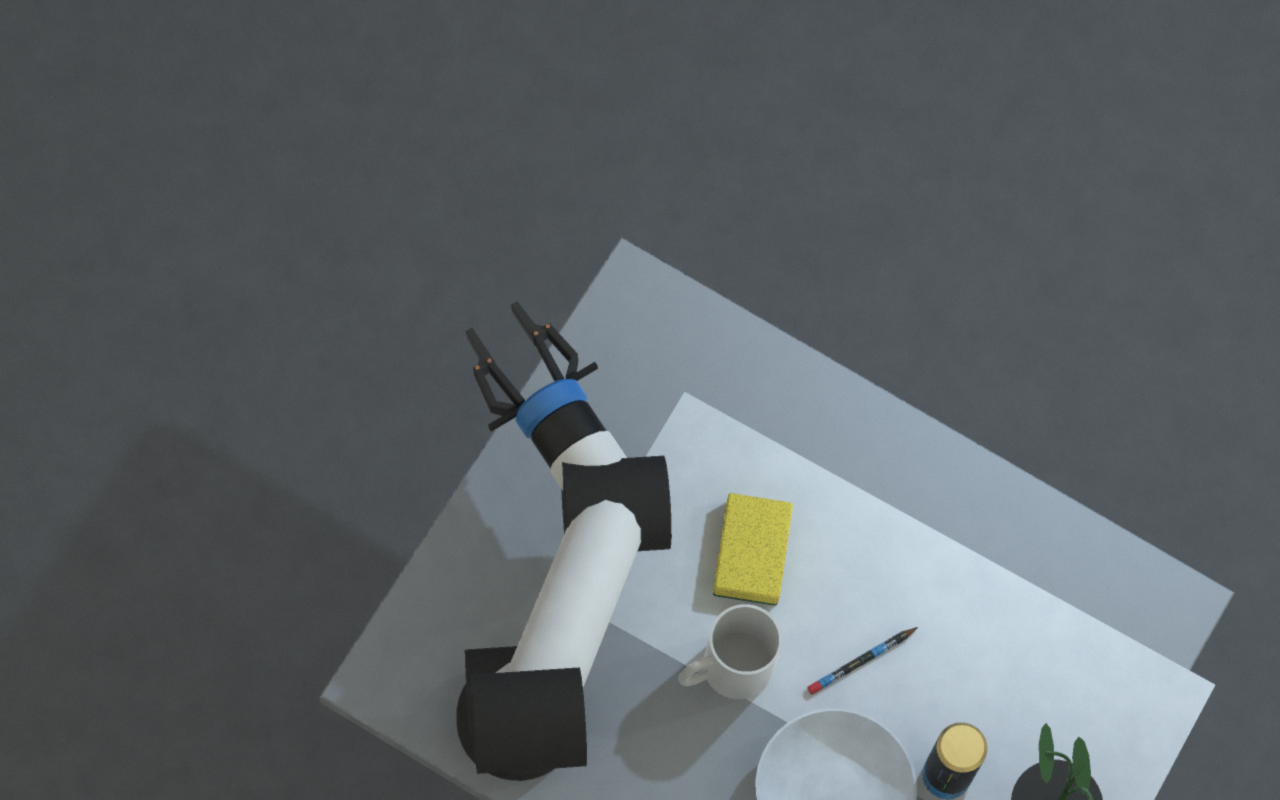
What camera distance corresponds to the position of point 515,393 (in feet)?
13.078

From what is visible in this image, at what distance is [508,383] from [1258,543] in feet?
4.154

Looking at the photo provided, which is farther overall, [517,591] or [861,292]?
[861,292]

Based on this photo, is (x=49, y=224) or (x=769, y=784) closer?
(x=769, y=784)

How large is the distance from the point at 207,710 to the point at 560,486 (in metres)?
0.905

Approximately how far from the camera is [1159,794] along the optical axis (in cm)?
470.8

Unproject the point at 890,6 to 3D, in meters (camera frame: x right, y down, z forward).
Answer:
(0.336, -0.528, 5.043)

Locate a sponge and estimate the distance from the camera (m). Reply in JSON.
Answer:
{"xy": [752, 549], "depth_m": 4.059}

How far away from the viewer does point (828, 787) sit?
4006 mm

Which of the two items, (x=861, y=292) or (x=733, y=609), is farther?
(x=861, y=292)

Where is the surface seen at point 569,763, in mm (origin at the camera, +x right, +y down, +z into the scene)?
(-69, 358, 3700)

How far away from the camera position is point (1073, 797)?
3.929m

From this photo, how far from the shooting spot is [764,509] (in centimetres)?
407.5

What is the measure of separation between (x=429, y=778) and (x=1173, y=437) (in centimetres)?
105.9

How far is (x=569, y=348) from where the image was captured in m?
4.004

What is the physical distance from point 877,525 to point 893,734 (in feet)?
0.817

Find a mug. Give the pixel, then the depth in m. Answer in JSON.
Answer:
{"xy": [738, 653], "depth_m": 4.049}

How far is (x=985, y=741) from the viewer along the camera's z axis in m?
3.899

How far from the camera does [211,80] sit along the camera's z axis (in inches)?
195.27
